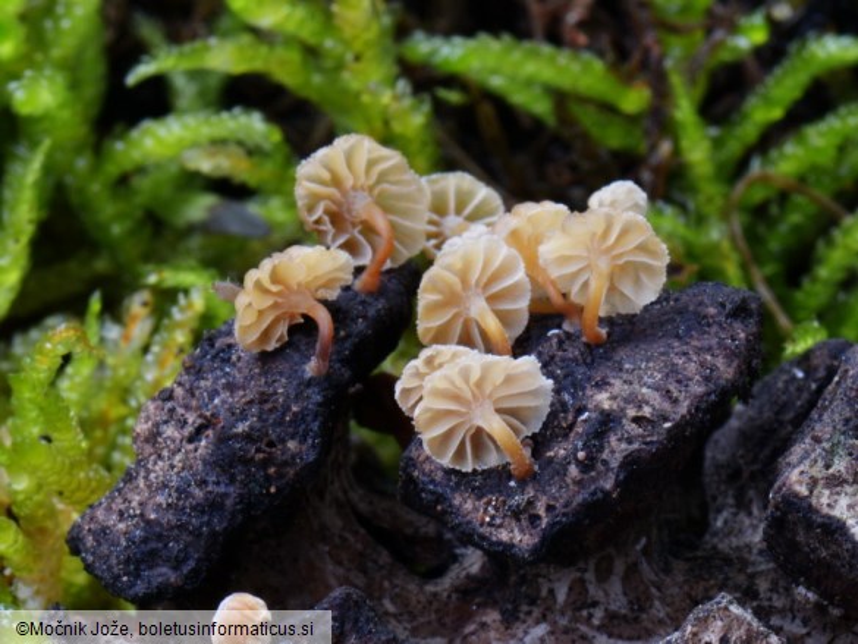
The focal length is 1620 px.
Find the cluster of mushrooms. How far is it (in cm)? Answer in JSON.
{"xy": [455, 285], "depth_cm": 6.7}
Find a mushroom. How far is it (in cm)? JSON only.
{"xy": [364, 204], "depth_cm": 7.2}
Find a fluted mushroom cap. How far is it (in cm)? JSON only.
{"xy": [473, 399], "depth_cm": 6.4}
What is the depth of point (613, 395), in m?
0.065
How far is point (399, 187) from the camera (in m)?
0.073
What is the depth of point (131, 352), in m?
0.088
